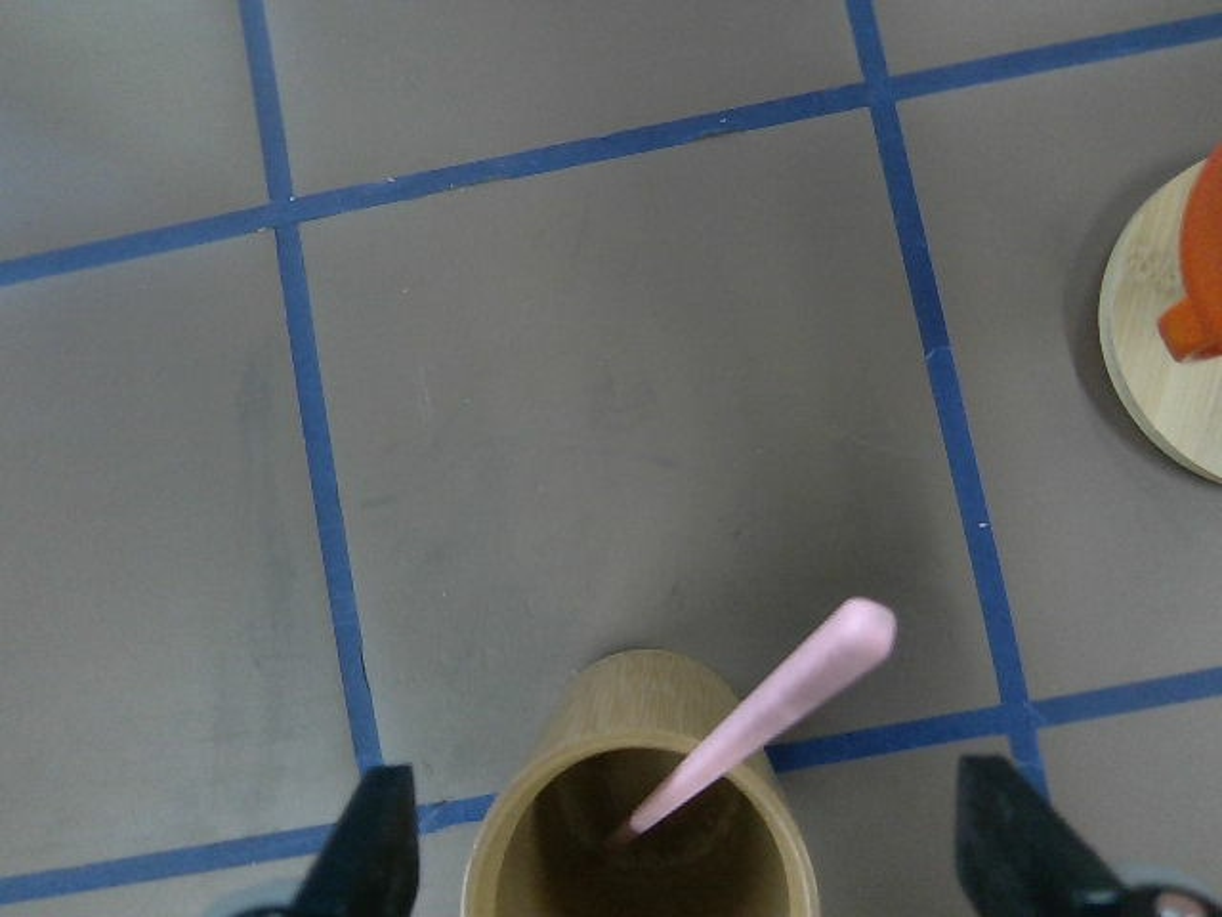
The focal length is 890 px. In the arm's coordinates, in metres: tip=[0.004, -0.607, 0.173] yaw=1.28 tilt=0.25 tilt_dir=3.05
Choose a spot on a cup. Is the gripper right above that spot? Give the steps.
Cup: pixel (728, 854)
Going straight down, the gripper lands at: (678, 737)
Error right in the image ≈ 0.015 m
Error up in the image ≈ -0.055 m
Image right, in the arm's axes = (cos(yaw), sin(yaw)) = (cos(1.28), sin(1.28)) = (0.287, 0.958)
Image up, in the arm's axes = (-sin(yaw), cos(yaw)) = (-0.958, 0.287)
Move = error right × image right + error up × image up = 0.015 × (0.287, 0.958) + (-0.055) × (-0.958, 0.287) = (0.057, -0.001) m
New position = tip + move = (0.004, -0.607) + (0.057, -0.001) = (0.061, -0.608) m
Distance to move = √(0.057² + (-0.001)²) = 0.057 m
Lined up (within 0.02 m)? 0.057 ≥ 0.02, so no
